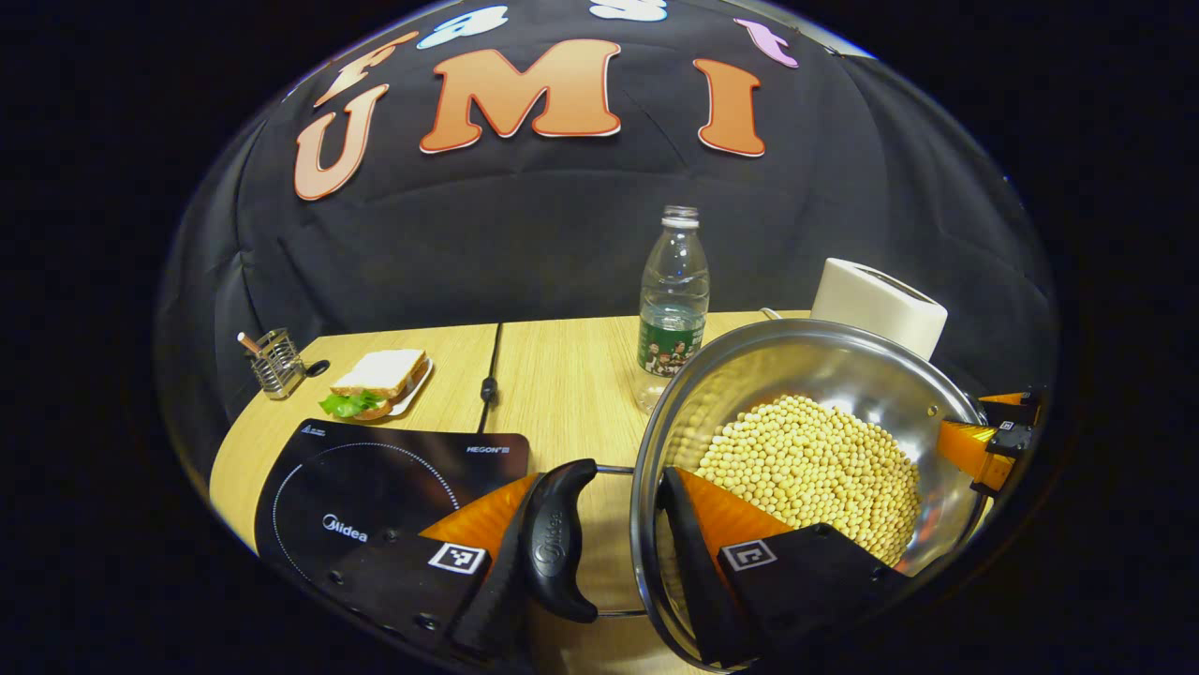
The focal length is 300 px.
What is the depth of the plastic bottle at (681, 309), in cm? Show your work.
Real size ≈ 5.9 cm
Edges: (639, 306), (707, 311)
Size in pixels = √((707 - 639)² + (311 - 306)²) = 68 px
Distance = focal length × real size / size in pixels = 300 × 5.9 / 68 = 26.0 cm
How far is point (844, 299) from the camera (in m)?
0.336
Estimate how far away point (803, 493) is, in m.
0.134
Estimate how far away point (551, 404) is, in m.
0.338
